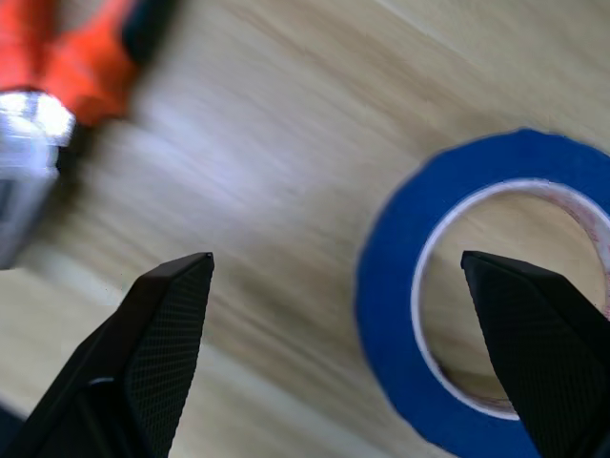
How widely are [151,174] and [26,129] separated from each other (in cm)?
3.9

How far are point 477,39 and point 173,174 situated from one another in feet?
0.40

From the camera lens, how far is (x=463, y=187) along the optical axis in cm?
13.5

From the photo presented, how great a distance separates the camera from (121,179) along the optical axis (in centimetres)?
13.0

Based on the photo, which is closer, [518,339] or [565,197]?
[518,339]

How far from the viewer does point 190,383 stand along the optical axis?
82 millimetres

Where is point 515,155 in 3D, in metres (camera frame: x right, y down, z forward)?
(0.079, -0.027, 0.136)

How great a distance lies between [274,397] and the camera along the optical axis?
13.4cm

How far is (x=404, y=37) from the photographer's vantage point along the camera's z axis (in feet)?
0.45

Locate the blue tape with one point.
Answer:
(476, 314)

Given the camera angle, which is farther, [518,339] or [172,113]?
[172,113]

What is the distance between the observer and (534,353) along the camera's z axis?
72 millimetres

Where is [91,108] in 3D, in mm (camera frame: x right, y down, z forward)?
(-70, -40, 124)

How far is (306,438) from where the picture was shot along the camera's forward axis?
0.450 ft

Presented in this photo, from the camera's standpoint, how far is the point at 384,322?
5.24 inches

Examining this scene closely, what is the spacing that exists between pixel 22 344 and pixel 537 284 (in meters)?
0.16

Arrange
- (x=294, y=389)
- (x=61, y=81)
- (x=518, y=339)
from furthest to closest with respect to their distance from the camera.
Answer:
1. (x=294, y=389)
2. (x=61, y=81)
3. (x=518, y=339)
